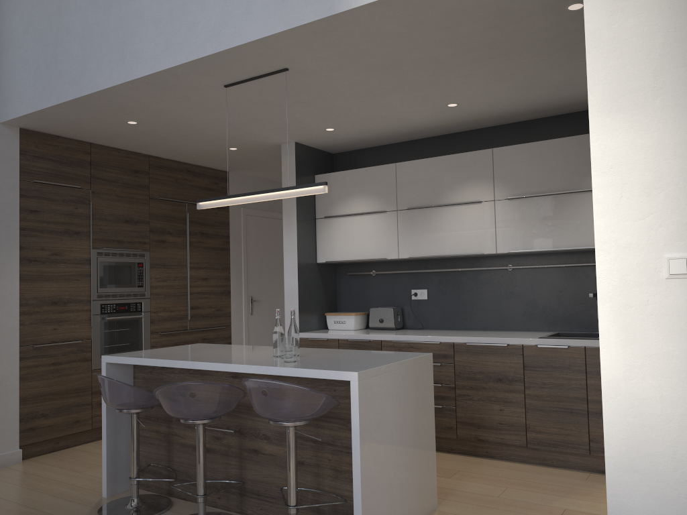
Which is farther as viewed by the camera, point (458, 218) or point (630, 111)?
point (458, 218)

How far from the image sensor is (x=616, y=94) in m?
2.10

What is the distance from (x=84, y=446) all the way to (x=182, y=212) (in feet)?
7.44

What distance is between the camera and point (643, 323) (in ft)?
6.67

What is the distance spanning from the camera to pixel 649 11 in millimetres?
2051

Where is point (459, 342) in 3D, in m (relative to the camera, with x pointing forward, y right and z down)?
(4.29, 0.83, 0.62)

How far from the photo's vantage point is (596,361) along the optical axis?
379 centimetres

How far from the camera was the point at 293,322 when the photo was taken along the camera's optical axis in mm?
3320

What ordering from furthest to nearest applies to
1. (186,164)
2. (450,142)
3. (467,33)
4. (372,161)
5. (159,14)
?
(186,164) > (372,161) > (450,142) > (159,14) > (467,33)

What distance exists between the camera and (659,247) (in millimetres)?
2015

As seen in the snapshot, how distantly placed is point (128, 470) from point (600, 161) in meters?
3.23

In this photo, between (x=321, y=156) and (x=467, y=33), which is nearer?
(x=467, y=33)

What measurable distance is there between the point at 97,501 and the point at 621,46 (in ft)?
11.7

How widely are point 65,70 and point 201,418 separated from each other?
8.28 feet

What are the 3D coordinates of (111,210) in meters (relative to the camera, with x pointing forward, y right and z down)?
(5.14, -2.00, -0.40)

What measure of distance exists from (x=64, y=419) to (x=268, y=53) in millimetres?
3325

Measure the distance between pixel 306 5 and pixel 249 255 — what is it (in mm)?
4021

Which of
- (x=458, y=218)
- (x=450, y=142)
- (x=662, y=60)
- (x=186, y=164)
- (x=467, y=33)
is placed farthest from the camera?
(x=186, y=164)

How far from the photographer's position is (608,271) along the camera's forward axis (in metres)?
2.10

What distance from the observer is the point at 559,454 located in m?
3.93

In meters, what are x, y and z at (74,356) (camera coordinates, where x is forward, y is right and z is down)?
(4.78, -2.16, 0.80)

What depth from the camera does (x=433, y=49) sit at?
322 centimetres

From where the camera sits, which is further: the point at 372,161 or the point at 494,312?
the point at 372,161
